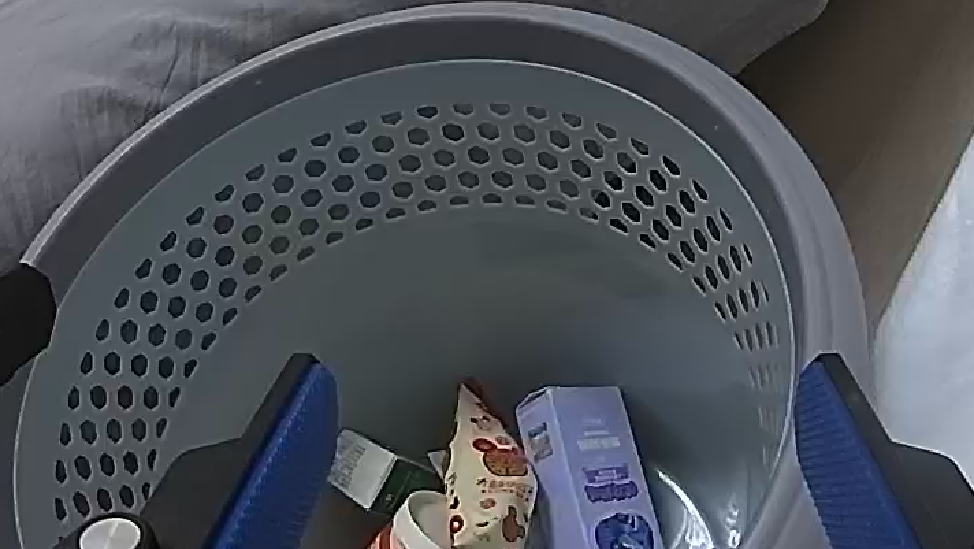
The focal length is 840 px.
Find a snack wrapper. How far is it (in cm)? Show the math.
Position in the image: (489, 471)
Edge pixels: (446, 476), (536, 489)
Size in pixels = √((536 - 446)² + (489 - 476)²) = 91 px
Real size ≈ 4.1 cm
Distance from the camera = focal length × real size / size in pixels = 840 × 4.1 / 91 = 37.8 cm
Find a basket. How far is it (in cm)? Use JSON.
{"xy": [519, 199], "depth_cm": 34.0}
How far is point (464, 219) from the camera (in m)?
0.35
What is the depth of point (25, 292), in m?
0.14
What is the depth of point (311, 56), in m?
0.30
